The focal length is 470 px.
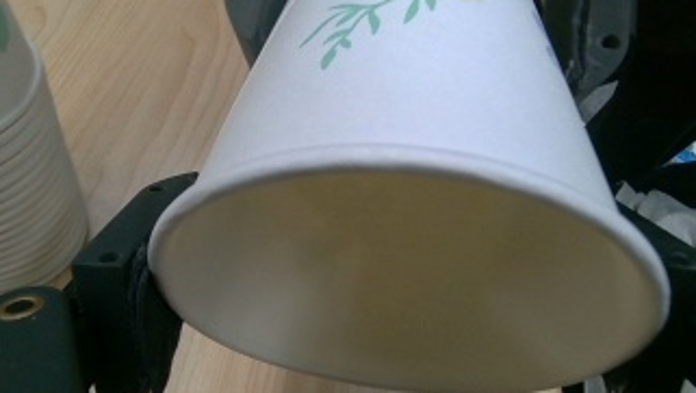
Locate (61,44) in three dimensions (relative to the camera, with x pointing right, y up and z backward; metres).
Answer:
(-0.186, 0.099, -0.292)

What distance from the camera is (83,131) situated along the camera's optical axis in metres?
0.257

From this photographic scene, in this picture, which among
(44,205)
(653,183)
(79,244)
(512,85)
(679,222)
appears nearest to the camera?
(512,85)

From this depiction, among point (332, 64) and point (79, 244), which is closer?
point (332, 64)

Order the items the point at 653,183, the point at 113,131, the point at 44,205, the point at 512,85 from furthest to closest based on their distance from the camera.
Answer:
the point at 653,183, the point at 113,131, the point at 44,205, the point at 512,85

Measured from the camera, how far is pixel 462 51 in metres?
0.062

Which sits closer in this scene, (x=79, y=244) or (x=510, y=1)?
(x=510, y=1)

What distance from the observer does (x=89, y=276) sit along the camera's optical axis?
0.069m

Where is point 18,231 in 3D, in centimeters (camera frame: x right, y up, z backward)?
(-12.7, -1.3, -17.2)

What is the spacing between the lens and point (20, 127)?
0.147 m

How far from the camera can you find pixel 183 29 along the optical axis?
0.330m

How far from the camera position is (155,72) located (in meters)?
0.298

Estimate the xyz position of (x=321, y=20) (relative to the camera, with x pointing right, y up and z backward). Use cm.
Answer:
(-0.4, 2.6, -7.1)

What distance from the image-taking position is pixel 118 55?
0.299 meters

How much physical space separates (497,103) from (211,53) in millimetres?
301

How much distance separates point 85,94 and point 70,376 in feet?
0.870

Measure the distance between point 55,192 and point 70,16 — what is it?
0.194m

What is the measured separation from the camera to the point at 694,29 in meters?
0.273

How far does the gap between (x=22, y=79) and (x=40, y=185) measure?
4.3 cm

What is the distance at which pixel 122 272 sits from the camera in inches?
2.69

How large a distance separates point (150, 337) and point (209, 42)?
0.959 feet

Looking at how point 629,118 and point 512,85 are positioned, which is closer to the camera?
point 512,85

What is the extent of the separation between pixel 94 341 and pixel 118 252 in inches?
0.60
